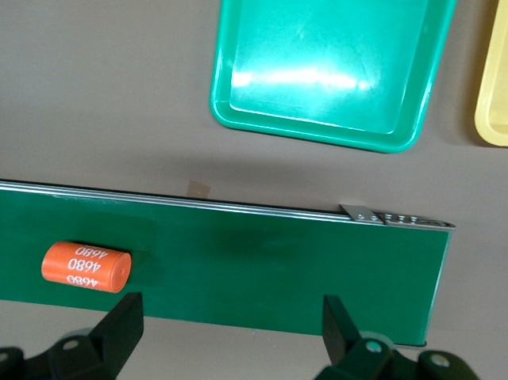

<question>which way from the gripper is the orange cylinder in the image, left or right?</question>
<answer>Left</answer>
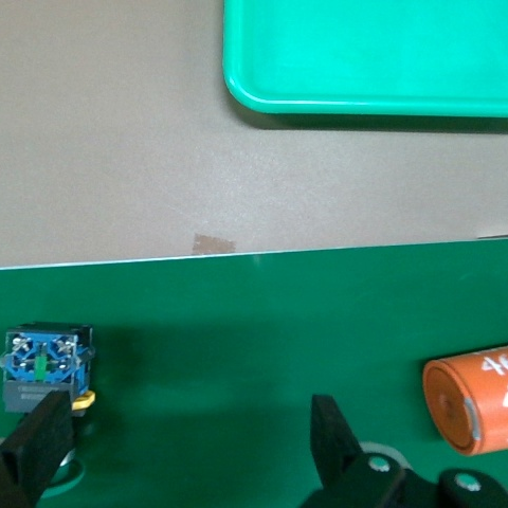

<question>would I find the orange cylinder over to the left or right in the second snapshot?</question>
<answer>Right</answer>
